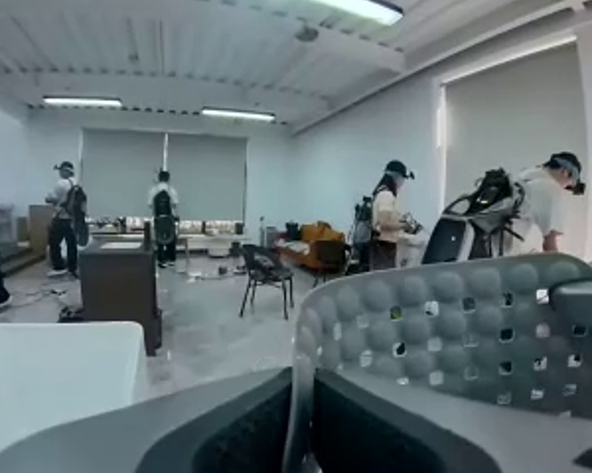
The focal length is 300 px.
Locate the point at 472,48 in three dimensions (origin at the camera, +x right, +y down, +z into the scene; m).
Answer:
(1.780, -1.902, 2.402)

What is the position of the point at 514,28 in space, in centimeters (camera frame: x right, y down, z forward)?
(197.4, -188.3, 195.7)

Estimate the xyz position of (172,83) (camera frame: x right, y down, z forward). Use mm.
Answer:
(-1763, -2151, 3758)

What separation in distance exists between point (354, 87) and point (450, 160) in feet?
6.286

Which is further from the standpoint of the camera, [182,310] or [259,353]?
[182,310]

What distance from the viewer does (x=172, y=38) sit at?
271.9cm

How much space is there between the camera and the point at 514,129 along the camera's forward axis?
2.261 metres

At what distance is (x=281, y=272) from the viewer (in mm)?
2859

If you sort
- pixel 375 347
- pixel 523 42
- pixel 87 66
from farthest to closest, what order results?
pixel 87 66
pixel 523 42
pixel 375 347

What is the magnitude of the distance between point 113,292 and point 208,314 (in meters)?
1.141

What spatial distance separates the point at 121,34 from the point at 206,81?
4.839ft

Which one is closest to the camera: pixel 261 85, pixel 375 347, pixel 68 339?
pixel 375 347

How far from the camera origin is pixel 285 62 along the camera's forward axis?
337.5cm

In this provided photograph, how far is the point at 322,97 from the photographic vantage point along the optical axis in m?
4.581

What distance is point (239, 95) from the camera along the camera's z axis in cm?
425.1

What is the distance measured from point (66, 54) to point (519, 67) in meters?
4.870

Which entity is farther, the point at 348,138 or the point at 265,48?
the point at 348,138

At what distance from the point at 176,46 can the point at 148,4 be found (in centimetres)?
101.8

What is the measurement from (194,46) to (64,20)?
4.638ft

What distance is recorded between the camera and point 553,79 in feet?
6.045

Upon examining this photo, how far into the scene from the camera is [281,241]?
5.607 meters

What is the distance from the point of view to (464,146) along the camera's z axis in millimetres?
2762

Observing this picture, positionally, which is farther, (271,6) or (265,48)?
(265,48)
